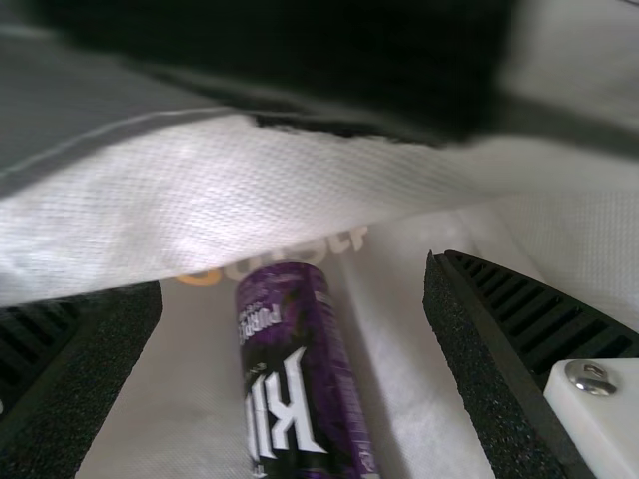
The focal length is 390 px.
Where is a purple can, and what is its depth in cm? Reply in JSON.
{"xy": [305, 419], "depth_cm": 16.5}
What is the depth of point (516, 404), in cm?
6.4
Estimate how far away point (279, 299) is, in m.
0.204
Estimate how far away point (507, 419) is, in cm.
6.8
